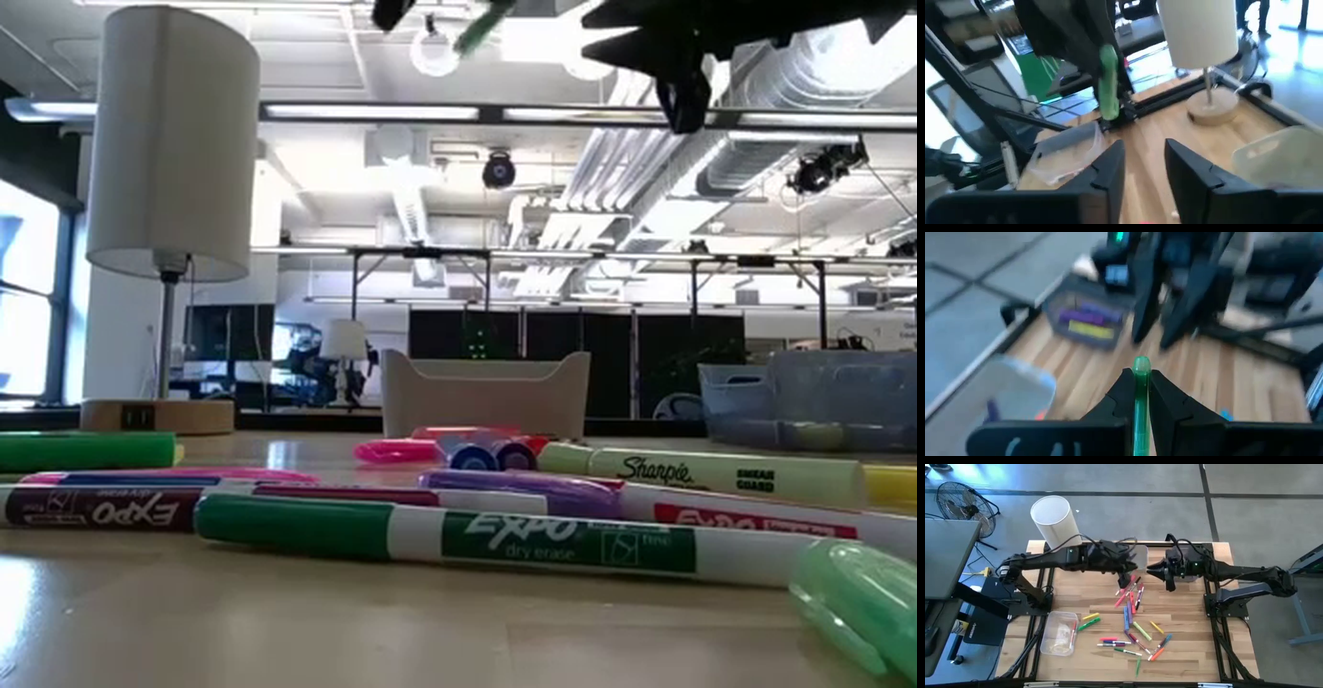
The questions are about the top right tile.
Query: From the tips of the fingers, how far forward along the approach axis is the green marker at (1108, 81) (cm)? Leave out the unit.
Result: 3.9
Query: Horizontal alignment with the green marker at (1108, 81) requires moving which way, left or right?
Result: left
